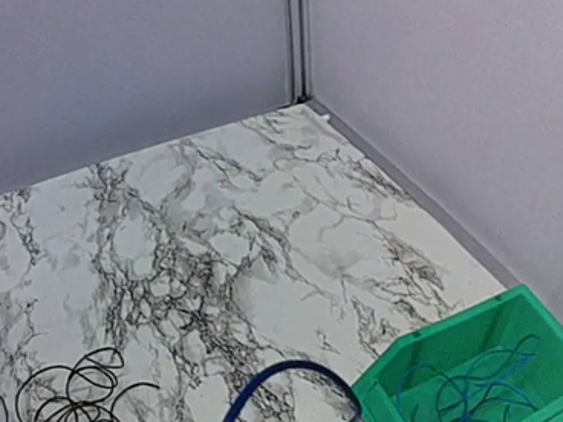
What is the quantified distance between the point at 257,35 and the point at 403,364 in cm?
61.3

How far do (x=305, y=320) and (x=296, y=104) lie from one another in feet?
1.671

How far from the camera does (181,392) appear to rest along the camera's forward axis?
45.8cm

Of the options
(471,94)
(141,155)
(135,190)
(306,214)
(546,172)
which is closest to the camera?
(546,172)

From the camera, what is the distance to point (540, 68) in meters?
0.458

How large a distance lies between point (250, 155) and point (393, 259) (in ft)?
0.910

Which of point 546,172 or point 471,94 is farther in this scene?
point 471,94

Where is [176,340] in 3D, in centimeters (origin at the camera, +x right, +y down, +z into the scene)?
(-10.2, 12.8, 50.6)

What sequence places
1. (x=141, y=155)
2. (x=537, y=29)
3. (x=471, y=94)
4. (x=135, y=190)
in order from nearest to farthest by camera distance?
(x=537, y=29) → (x=471, y=94) → (x=135, y=190) → (x=141, y=155)

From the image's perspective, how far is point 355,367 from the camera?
0.479 metres

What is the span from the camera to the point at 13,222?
2.155 feet

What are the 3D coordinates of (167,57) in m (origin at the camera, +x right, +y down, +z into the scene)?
(-0.174, -0.243, 0.794)

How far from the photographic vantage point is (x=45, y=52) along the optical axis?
693mm

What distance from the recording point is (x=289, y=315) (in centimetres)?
52.8

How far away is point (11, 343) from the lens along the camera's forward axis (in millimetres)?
496

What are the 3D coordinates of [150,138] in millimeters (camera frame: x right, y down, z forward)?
(-217, -123, 860)

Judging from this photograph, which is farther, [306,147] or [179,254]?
[306,147]

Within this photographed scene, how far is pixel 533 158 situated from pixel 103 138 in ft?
2.074

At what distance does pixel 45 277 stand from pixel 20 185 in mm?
284

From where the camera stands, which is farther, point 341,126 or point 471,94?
point 341,126

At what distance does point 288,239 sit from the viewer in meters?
0.617

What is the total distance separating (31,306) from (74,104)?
0.356m

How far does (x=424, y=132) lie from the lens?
66.5 cm
